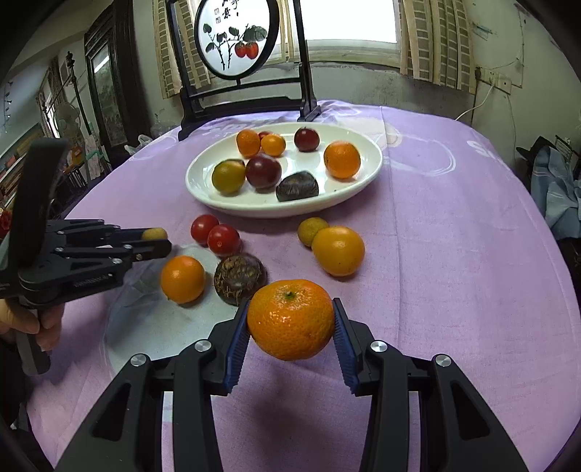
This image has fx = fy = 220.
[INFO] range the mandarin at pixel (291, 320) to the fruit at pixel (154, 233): 16 cm
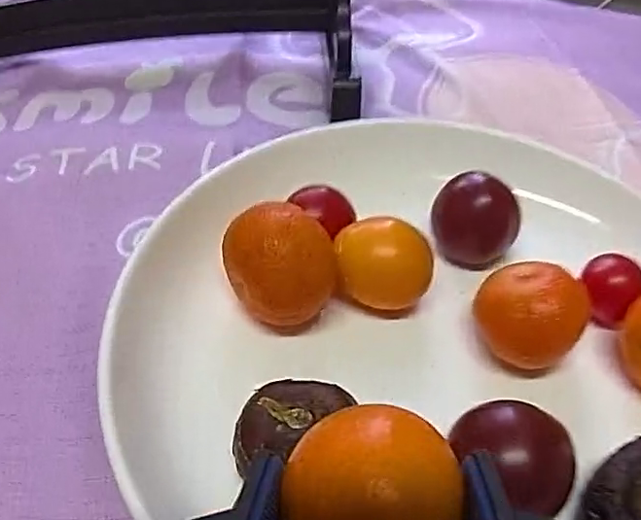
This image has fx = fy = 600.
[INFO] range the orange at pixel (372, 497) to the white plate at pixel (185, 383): 11 cm
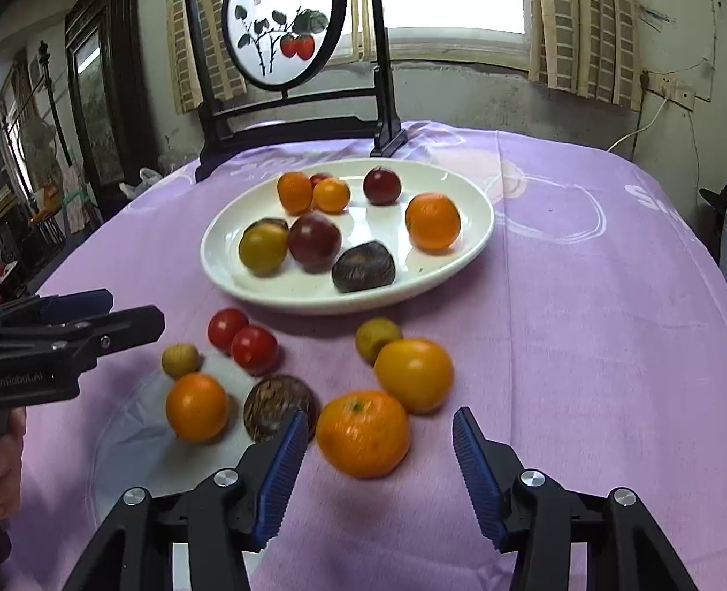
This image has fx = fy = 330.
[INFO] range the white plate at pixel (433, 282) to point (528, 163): 32 cm
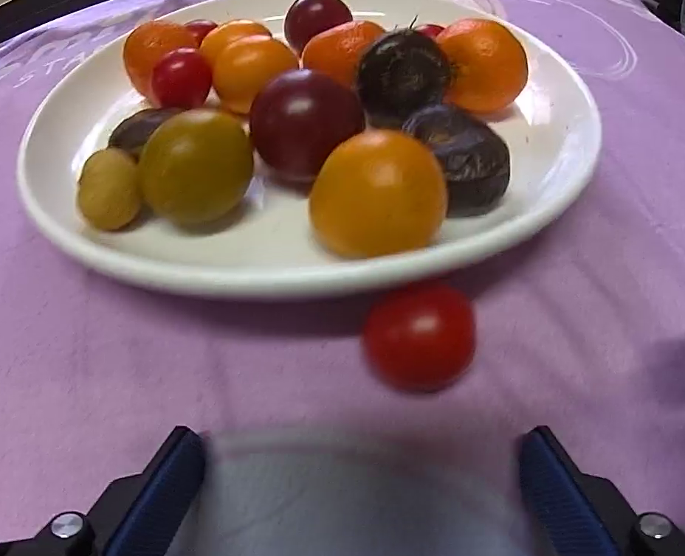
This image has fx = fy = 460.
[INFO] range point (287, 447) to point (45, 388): 8 cm
